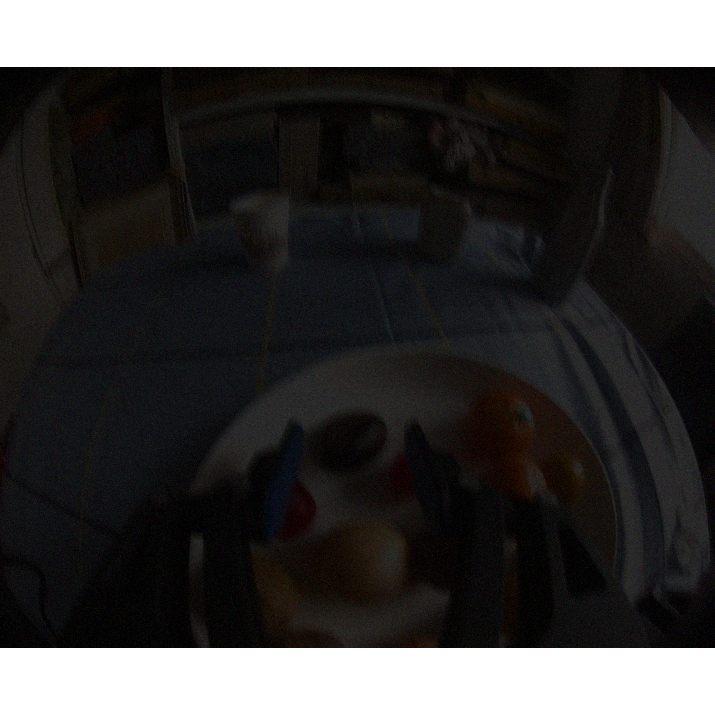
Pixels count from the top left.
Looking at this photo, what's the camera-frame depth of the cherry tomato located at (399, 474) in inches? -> around 5.2 inches
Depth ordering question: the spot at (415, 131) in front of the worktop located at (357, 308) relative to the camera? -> no
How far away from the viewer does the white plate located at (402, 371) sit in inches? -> around 7.0 inches
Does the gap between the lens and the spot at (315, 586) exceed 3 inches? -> yes
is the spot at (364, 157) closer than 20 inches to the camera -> no
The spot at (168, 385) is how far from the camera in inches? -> around 7.6 inches
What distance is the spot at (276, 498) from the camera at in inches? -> around 3.1 inches
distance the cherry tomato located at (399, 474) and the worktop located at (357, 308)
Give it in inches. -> around 6.7 inches
